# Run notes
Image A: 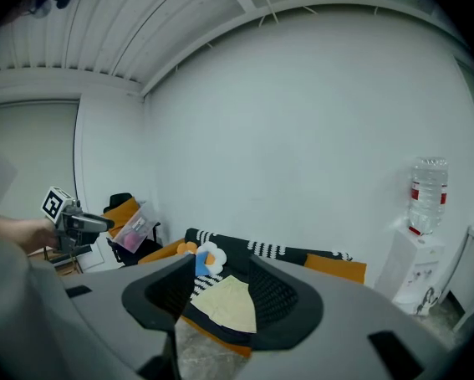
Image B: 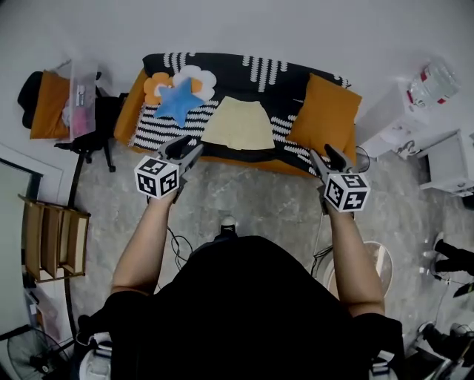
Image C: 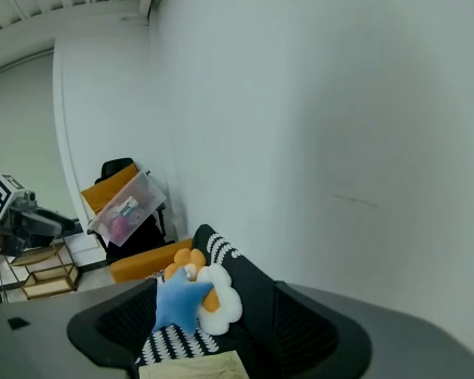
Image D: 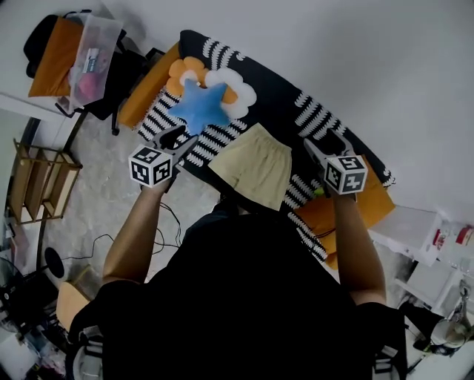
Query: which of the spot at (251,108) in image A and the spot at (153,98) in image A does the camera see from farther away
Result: I'd go with the spot at (153,98) in image A.
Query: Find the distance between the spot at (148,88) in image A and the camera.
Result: Looks like 1.43 m.
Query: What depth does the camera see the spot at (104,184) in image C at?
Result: 1.13 m or so.
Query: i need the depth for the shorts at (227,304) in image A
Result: It's 0.66 m away.
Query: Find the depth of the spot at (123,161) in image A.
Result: That's 1.38 m.
